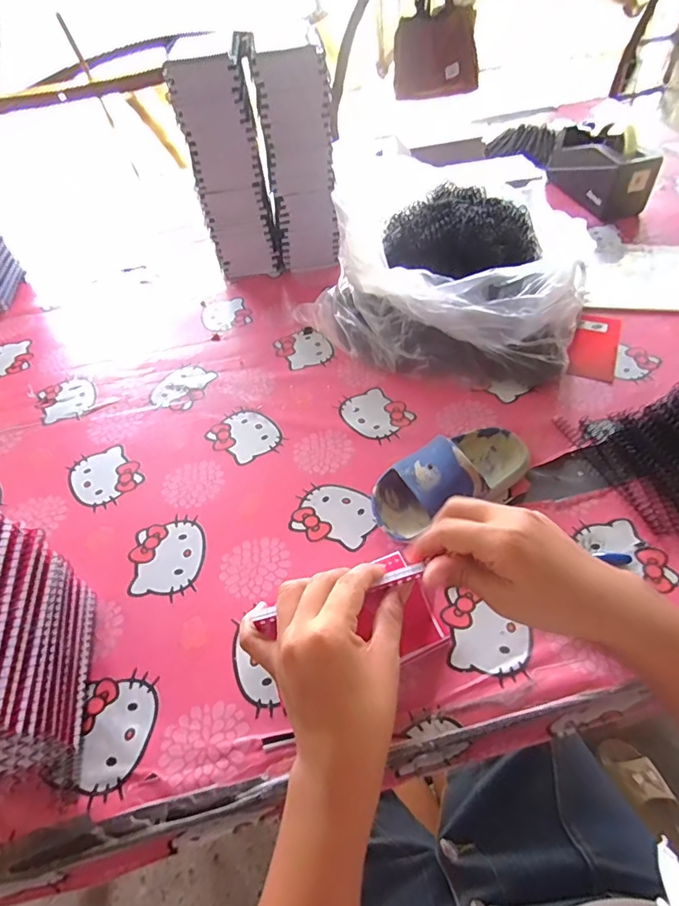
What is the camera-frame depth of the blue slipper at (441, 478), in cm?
47.8
